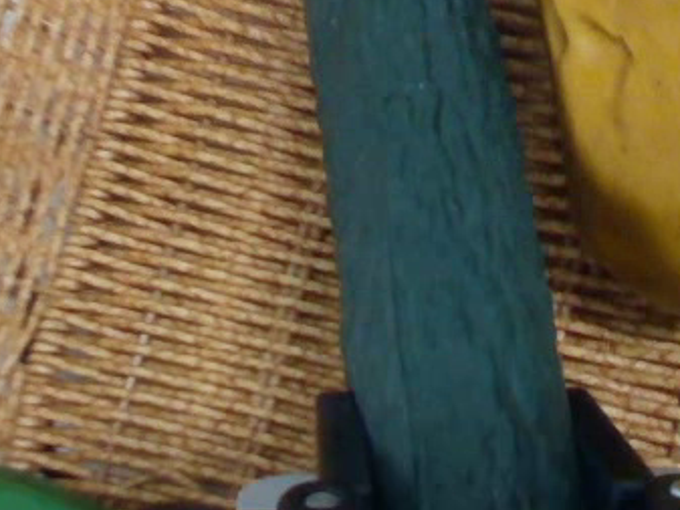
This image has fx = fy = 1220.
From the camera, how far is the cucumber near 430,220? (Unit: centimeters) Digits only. 18
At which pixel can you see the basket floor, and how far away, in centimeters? 136,263, 29 cm
